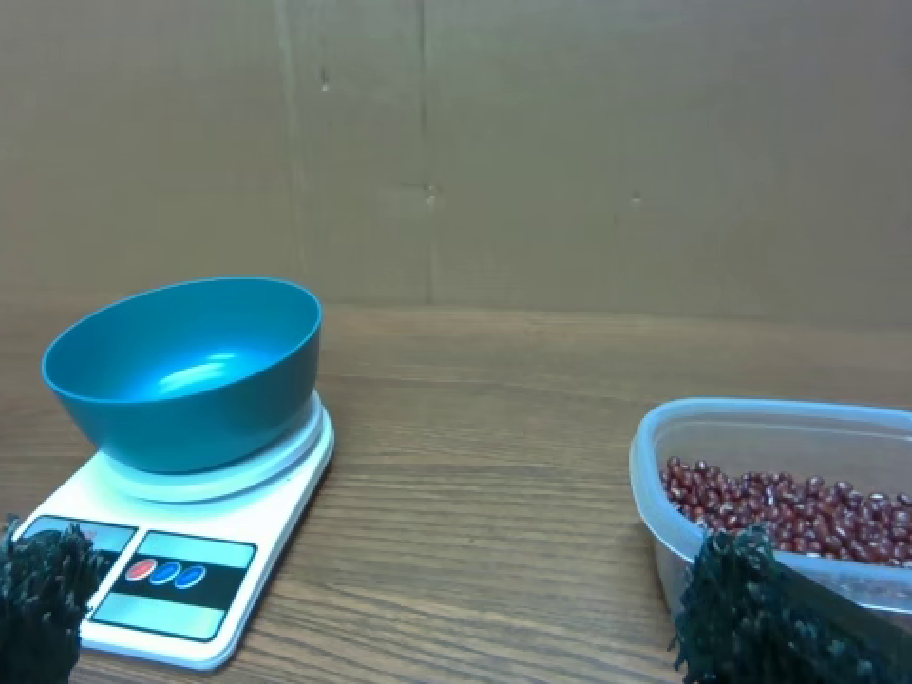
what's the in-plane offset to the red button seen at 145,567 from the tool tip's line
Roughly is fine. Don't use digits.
Thirteen centimetres left, then seventeen centimetres down
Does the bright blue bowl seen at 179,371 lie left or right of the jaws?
Left
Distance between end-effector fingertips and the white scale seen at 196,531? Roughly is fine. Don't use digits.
Twenty-seven centimetres
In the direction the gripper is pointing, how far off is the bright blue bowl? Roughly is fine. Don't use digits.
Thirty-three centimetres
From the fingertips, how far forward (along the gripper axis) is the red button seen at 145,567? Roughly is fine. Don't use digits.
Seventeen centimetres
